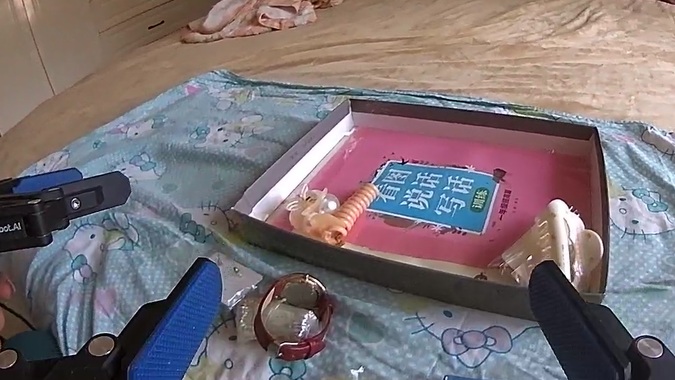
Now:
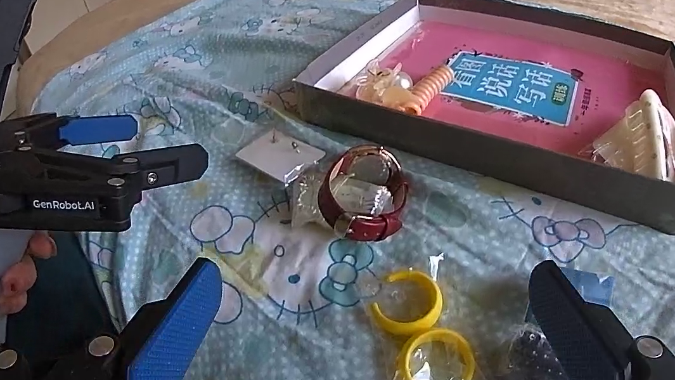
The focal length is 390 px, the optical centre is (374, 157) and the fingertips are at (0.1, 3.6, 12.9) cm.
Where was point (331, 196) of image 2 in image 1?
[263, 325]
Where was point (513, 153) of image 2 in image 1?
[425, 276]
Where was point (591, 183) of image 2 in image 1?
[498, 295]
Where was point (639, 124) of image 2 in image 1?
[545, 234]
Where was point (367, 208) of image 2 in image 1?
[296, 331]
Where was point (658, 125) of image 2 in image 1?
[564, 233]
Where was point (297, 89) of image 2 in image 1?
[237, 214]
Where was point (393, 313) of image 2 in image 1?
out of view
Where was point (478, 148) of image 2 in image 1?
[394, 270]
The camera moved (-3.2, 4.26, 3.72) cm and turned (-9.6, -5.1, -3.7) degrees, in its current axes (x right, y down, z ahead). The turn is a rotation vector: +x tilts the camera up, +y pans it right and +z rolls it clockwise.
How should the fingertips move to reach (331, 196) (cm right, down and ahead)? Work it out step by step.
In image 1: (263, 325)
Lens distortion: too large to triangulate
Estimated depth ≈ 20.2 cm
Right of the camera = (x − centre x) × depth ÷ focal length = (331 − 374) × 20.2 ÷ 390 = -2.2 cm
Down from the camera = (y − centre y) × depth ÷ focal length = (196 − 157) × 20.2 ÷ 390 = 2.0 cm
From the fingertips = (right, down, depth) − fingertips = (-2.2, 2.0, 20.2) − (0.1, 3.6, 12.9) = (-2.3, -1.6, 7.3) cm
Is that point where the fingertips would close? no
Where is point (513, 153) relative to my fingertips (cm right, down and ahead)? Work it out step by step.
In image 1: (425, 276)
Lens distortion: too large to triangulate
Estimated depth ≈ 22.4 cm
Right of the camera ≈ 8.3 cm
Down from the camera ≈ -0.2 cm
From the fingertips = (right, down, depth) − fingertips = (8.3, -0.2, 22.4) − (0.1, 3.6, 12.9) = (8.2, -3.8, 9.5) cm
Is that point where the fingertips would close? no
